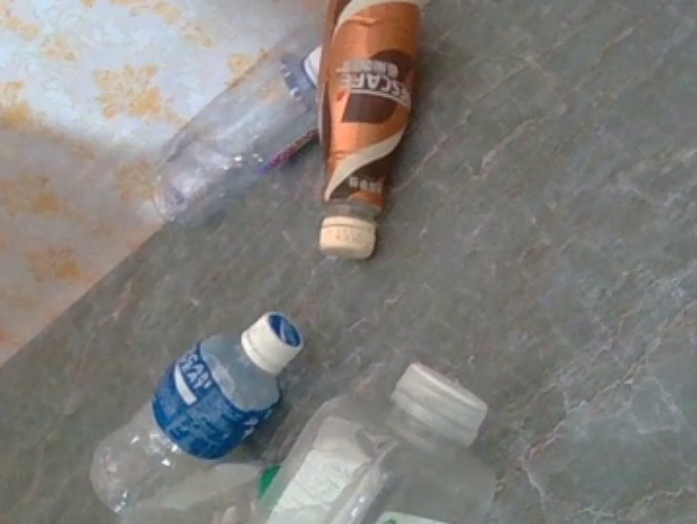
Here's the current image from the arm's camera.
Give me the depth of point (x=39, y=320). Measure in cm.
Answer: 76.5 centimetres
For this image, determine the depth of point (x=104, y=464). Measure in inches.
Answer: 18.5 inches
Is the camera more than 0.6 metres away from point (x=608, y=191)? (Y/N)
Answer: N
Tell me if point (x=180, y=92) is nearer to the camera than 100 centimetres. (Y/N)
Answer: Y
